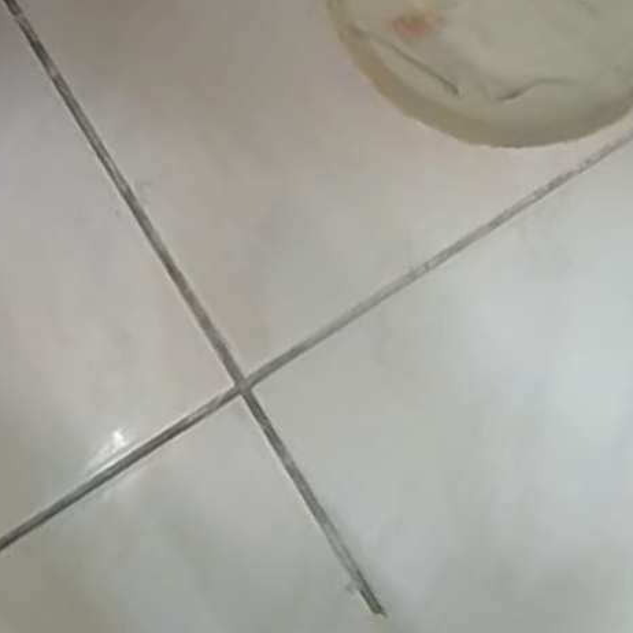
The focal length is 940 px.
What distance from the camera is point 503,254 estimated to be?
1.682ft

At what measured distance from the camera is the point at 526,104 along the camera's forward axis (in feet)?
1.660

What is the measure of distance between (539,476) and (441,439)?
5.4cm

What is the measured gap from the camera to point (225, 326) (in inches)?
20.61

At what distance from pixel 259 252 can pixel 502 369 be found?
14.7 centimetres

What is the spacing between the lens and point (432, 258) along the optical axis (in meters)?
0.517

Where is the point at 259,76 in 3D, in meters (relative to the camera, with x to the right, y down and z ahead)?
(-0.032, -0.138, 0.530)

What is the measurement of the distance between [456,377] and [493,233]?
81 mm

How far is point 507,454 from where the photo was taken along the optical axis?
19.90 inches

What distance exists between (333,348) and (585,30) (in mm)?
228

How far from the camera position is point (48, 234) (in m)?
0.530

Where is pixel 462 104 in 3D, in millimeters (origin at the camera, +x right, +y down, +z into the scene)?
(81, -117, 505)

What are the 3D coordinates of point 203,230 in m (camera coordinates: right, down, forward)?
(-0.062, -0.049, 0.528)

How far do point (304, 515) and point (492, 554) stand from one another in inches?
3.91

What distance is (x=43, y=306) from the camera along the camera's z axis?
0.530 metres

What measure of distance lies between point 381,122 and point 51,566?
11.50 inches

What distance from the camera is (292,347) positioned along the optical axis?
1.712 ft

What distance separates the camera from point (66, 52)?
537 mm
